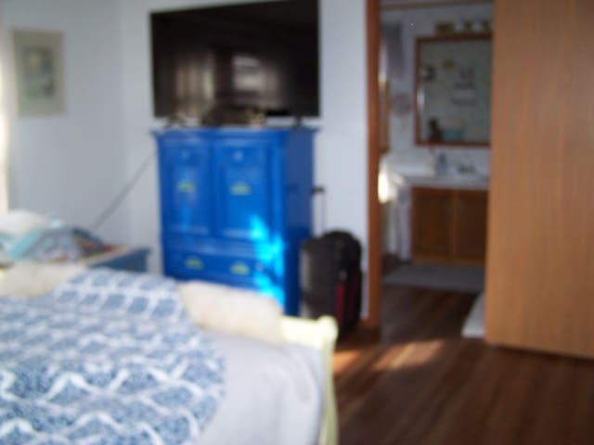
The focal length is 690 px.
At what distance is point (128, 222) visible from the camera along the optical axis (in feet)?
17.6

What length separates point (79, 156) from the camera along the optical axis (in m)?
4.84

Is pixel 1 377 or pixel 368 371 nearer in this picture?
pixel 1 377

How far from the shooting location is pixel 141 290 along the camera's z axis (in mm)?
2523

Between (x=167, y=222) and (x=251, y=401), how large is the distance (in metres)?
2.87

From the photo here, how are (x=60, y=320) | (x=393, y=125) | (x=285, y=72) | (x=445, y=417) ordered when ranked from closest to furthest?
(x=60, y=320)
(x=445, y=417)
(x=285, y=72)
(x=393, y=125)

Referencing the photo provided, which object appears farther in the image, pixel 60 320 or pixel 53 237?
pixel 53 237

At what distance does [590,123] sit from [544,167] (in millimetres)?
335

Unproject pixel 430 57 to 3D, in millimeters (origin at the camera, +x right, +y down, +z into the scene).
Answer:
(1237, -1538, 6410)

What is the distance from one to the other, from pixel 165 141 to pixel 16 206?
3.39 ft

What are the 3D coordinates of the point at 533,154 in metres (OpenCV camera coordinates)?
(1.34, -0.39, 3.93)

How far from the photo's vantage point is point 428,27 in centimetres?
637

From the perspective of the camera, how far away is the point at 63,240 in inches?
156

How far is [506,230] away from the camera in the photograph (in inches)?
160

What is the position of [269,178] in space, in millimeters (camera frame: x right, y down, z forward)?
(-169, -272, 4258)

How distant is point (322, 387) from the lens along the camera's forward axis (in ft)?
7.63

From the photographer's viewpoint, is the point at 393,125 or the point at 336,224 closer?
the point at 336,224

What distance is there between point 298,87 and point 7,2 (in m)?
1.86

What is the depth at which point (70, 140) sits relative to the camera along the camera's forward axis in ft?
15.6

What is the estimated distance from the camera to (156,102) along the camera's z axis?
505 centimetres

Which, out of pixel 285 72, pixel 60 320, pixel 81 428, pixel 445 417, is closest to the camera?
pixel 81 428

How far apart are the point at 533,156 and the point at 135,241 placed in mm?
3055

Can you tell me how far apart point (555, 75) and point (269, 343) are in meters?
2.46
